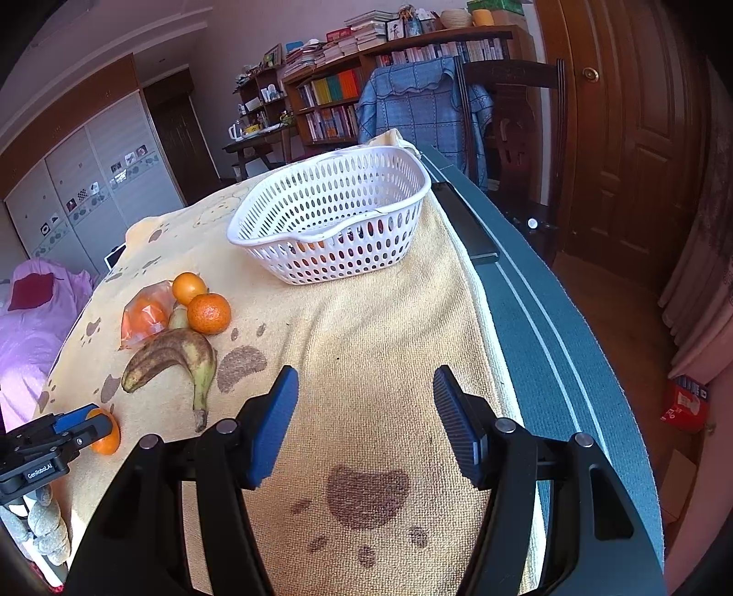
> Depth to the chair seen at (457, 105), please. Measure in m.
0.814
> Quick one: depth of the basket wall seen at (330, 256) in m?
0.204
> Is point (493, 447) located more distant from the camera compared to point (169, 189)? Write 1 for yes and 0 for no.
0
